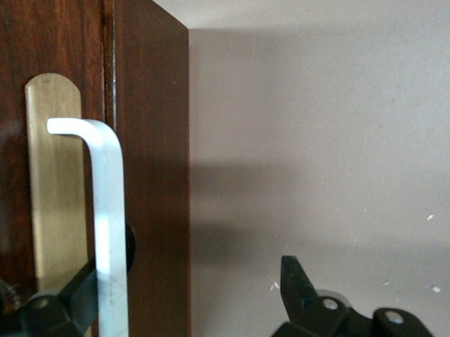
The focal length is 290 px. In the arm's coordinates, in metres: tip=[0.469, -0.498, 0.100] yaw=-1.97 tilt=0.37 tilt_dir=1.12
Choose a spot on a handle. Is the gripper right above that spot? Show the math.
Handle: pixel (108, 225)
Going straight down, the gripper lands at: (245, 220)
Offset right in the picture ≈ -0.019 m
Offset up in the picture ≈ 0.038 m
Picture right, in the arm's axes = (cos(yaw), sin(yaw)) = (cos(-1.97), sin(-1.97)) = (-0.389, -0.921)
Picture up, in the arm's axes = (-sin(yaw), cos(yaw)) = (0.921, -0.389)
Move = offset right · picture right + offset up · picture up = -0.019 · (-0.389, -0.921) + 0.038 · (0.921, -0.389) = (0.042, 0.003) m
Goal = tip + move = (0.469, -0.498) + (0.042, 0.003) = (0.511, -0.495) m
Distance to move = √(0.042² + 0.003²) = 0.042 m
Lined up (within 0.02 m)? 0.042 ≥ 0.02, so no
